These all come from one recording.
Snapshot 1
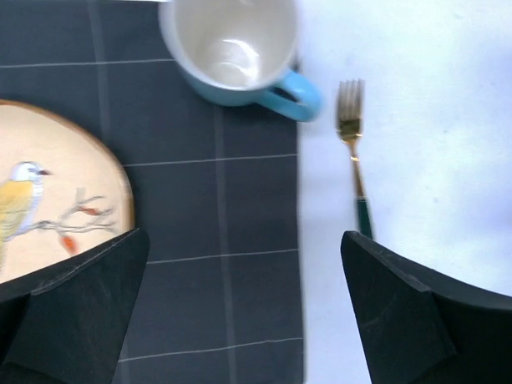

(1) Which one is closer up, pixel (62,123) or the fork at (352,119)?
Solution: pixel (62,123)
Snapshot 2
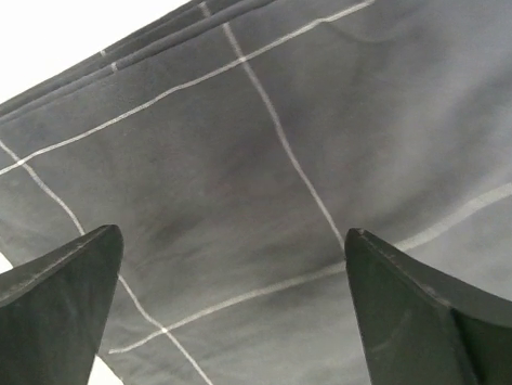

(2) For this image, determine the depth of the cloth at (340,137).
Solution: 15.4cm
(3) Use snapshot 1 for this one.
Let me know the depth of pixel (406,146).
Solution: 31.6cm
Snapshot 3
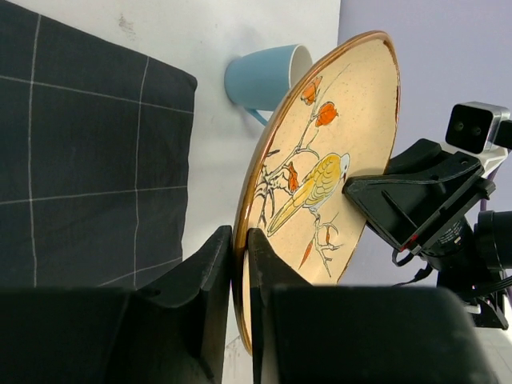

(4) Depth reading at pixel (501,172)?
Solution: 67.6cm
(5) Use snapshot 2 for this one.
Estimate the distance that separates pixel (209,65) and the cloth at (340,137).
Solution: 5.3cm
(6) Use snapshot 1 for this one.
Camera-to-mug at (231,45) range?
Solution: 29.1cm
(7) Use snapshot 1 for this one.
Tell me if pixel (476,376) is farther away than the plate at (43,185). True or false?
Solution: false
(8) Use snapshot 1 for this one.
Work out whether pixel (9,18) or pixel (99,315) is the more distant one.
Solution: pixel (9,18)
